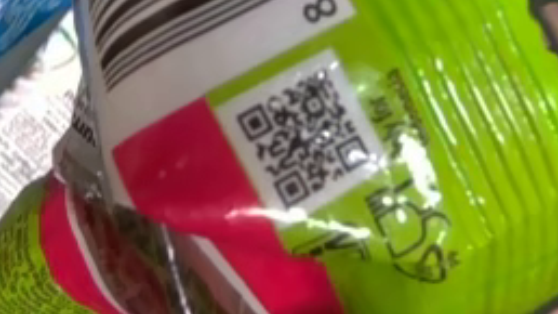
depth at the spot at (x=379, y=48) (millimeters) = 68
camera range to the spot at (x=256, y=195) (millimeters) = 70
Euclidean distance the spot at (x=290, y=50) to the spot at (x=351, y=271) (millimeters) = 23
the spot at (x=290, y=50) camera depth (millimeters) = 69
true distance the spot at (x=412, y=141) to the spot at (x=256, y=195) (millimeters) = 16
